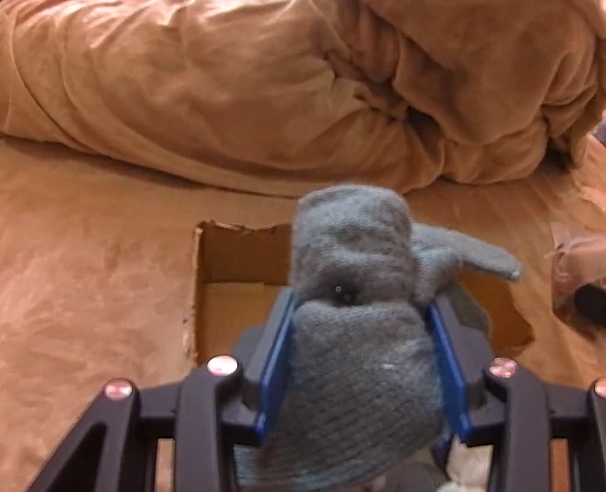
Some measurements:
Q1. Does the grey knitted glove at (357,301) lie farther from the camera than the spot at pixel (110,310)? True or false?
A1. False

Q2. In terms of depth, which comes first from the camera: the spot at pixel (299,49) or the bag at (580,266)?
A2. bag at (580,266)

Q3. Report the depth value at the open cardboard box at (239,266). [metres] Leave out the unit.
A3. 0.290

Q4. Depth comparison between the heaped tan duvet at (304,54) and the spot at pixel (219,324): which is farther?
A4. heaped tan duvet at (304,54)

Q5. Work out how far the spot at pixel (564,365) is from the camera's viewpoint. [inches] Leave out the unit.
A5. 11.3

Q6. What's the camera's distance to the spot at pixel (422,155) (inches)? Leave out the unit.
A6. 16.9

